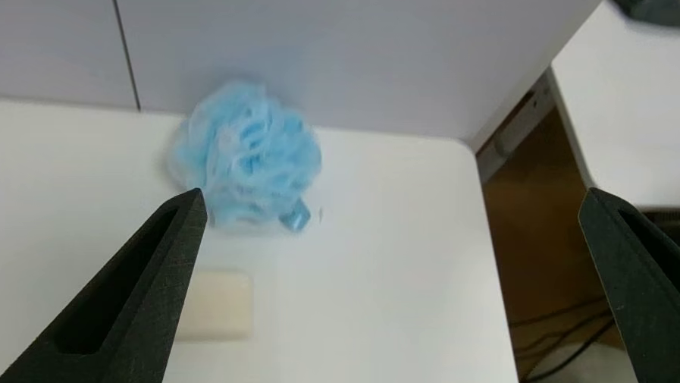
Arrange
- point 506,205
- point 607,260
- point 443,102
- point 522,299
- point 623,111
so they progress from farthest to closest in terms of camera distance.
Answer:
point 506,205
point 522,299
point 623,111
point 443,102
point 607,260

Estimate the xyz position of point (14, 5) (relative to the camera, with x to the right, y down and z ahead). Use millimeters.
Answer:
(-280, -159, 436)

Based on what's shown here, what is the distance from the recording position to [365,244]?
545mm

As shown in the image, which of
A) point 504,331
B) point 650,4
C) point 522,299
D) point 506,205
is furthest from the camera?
point 506,205

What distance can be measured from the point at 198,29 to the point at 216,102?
0.072 metres

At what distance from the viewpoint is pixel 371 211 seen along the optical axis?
1.860 feet

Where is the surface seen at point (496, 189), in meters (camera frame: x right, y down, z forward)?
(0.501, -0.005, 1.563)

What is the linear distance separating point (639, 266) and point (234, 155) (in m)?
0.380

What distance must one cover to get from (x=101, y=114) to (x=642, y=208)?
0.704 meters

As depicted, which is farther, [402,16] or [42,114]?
[42,114]

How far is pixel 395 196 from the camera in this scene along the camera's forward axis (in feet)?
1.920

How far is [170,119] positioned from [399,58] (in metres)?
0.268

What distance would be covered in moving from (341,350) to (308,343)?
3.3 cm

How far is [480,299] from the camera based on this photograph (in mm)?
542

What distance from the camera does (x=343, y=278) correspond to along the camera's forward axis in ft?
1.702

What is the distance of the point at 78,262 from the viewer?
47.2cm

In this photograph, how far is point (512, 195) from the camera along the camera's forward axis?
156.3cm

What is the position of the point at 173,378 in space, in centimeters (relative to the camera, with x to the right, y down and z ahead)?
(-14.9, 16.8, 43.2)

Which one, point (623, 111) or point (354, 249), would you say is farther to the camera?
point (623, 111)

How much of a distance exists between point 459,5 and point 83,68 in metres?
0.373

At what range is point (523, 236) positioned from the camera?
58.87 inches

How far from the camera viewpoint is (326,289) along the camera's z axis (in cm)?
50.8

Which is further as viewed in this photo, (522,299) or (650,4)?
(522,299)
